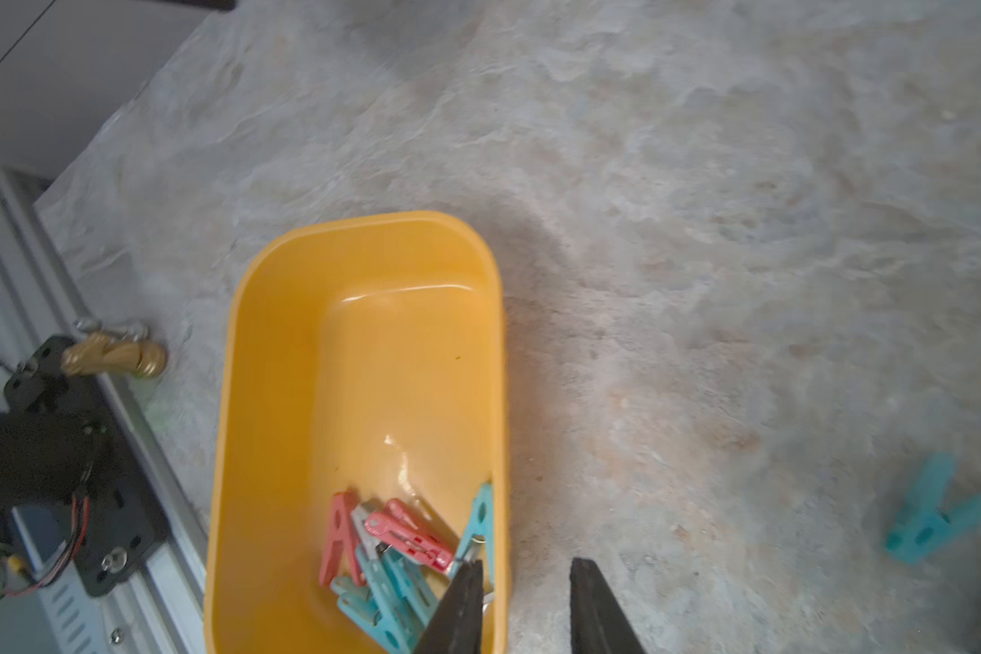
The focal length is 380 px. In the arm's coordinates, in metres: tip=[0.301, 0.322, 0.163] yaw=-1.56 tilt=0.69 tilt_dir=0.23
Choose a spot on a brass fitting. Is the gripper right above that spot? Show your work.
Brass fitting: at (114, 354)
Going straight down, the gripper lands at: (571, 499)
Gap right in the picture: about -0.343 m
Gap up in the picture: about 0.093 m
Picture right, in the arm's axes = (cos(yaw), sin(yaw)) = (cos(-1.56), sin(-1.56)) = (0.011, -1.000)
Picture up, in the arm's axes = (-sin(yaw), cos(yaw)) = (1.000, 0.011)
Move = gap right * picture right + gap up * picture up = -0.343 * (0.011, -1.000) + 0.093 * (1.000, 0.011) = (0.089, 0.344) m
Target = tip + move = (0.301, 0.322) + (0.089, 0.344) = (0.390, 0.666) m
Length of the move = sqrt(0.089^2 + 0.344^2) = 0.355 m
Lined up (within 0.02 m)? 0.355 >= 0.02, so no
